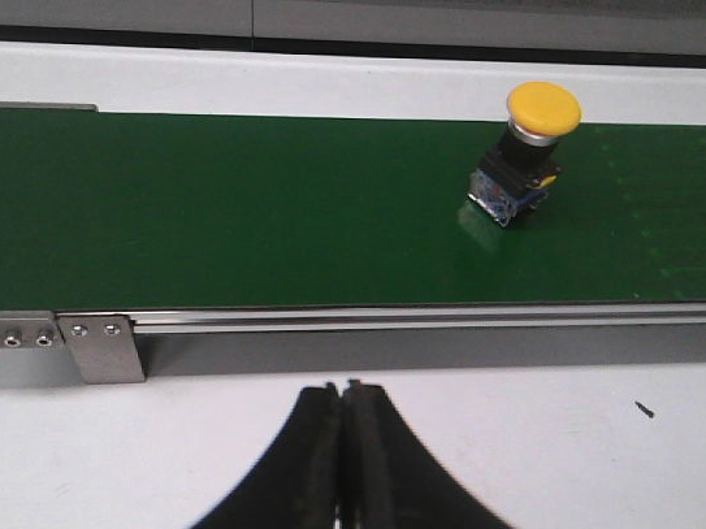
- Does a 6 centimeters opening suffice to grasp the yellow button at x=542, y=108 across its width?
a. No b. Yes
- b.
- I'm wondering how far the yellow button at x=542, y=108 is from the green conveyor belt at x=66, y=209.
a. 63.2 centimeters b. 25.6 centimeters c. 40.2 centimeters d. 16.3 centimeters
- b.
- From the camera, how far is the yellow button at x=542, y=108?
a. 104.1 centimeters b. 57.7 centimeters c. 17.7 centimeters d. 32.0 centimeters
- d.
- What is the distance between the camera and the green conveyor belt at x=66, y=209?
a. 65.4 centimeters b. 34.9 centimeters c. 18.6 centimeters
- b.
